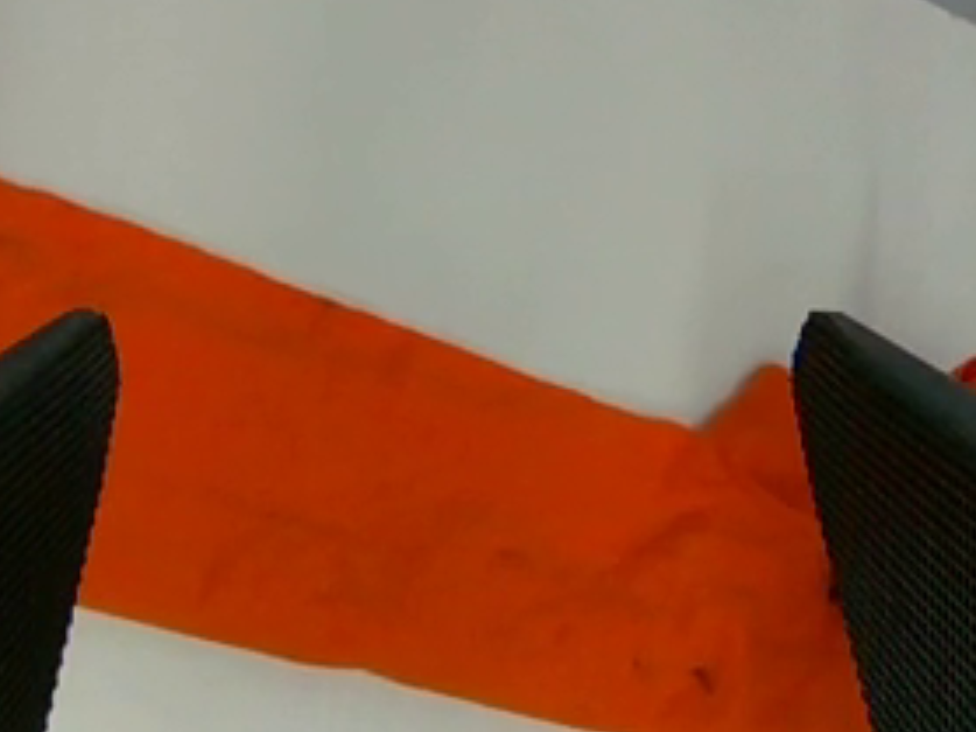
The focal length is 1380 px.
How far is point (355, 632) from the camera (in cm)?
54.2
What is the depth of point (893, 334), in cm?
73.9
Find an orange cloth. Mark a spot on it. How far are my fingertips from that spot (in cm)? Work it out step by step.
Where the fingertips would meet: pixel (451, 348), depth ≈ 14.9 cm
Orange cloth: pixel (344, 488), depth ≈ 55.7 cm
Ahead = object depth - fingertip depth = 55.7 - 14.9 = 40.8 cm
Right of the fingertips ≈ -5.3 cm
Down from the fingertips ≈ 10.7 cm
Straight-line distance = √(ahead² + right² + down²) = √(40.8² + (-5.3)² + 10.7²) = 42.5 cm
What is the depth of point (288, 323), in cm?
56.9
